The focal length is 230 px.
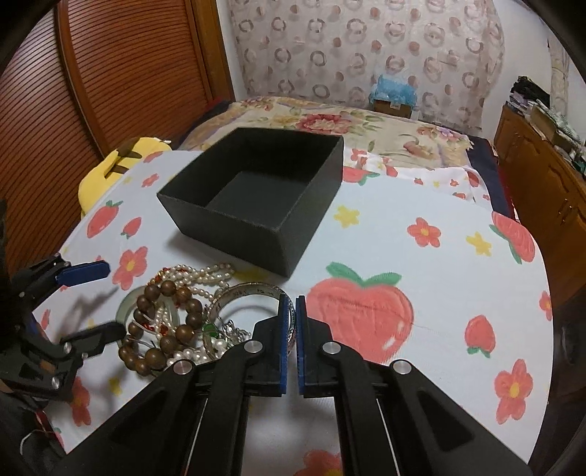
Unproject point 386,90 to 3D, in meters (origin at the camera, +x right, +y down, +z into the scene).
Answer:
(0.758, -1.255, 1.367)

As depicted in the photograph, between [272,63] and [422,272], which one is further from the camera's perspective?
[272,63]

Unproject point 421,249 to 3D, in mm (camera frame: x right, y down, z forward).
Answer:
(113, 2, 175)

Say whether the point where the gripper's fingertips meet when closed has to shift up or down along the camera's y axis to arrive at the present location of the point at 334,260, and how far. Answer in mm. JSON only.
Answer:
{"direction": "up", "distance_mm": 26}

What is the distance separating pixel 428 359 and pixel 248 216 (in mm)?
199

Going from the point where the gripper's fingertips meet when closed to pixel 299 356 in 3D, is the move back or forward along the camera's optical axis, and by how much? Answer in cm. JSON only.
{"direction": "back", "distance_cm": 5.0}

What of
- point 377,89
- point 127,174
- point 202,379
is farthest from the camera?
point 377,89

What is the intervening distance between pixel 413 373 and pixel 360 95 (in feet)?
6.811

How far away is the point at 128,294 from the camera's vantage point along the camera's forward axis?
0.176m

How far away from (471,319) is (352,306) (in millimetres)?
103

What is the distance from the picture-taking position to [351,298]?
0.158 metres

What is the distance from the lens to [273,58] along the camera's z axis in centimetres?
149.6

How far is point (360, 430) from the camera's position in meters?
0.042

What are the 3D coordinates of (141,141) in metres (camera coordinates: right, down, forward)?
(-0.500, -0.351, 0.564)

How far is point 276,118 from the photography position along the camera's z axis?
1.053 meters

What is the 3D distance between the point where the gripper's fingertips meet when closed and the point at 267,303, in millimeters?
39

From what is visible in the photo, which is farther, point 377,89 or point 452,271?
point 377,89

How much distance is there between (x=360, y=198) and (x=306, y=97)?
2020 mm

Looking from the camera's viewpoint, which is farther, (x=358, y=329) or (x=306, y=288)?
(x=306, y=288)

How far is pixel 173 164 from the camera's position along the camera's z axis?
320mm

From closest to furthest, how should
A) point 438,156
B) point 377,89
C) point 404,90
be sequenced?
point 438,156 → point 404,90 → point 377,89

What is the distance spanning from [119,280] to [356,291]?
0.235m

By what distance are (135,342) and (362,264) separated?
7.85 inches

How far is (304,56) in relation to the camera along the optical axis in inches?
55.39

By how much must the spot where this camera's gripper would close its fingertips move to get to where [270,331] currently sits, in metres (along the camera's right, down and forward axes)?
(-0.010, -0.001, -0.039)

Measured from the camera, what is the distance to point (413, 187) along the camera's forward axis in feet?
0.733

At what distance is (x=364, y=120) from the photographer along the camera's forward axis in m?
0.968
